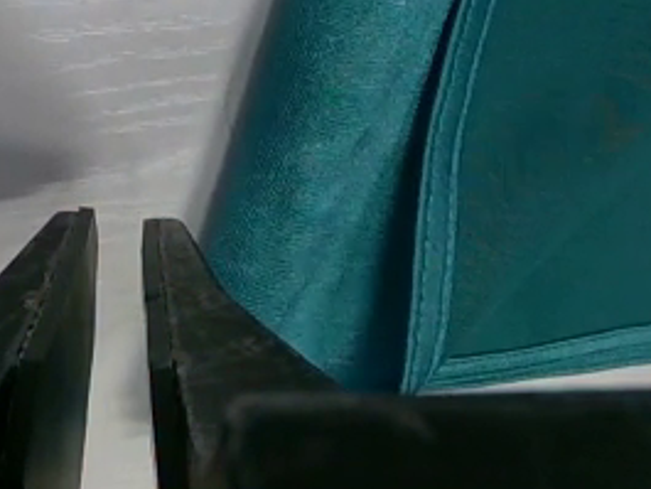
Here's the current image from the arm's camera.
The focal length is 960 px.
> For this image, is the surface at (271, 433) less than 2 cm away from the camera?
nope
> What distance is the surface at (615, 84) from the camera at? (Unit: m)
Close to 0.213 m.
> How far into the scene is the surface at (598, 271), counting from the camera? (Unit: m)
Maybe 0.258 m.
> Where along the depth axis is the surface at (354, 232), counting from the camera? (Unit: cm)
It's 19.2 cm away.
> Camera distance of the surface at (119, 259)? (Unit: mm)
Somewhere near 174 mm.
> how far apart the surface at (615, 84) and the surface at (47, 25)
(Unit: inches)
Somewhere around 5.0 in.
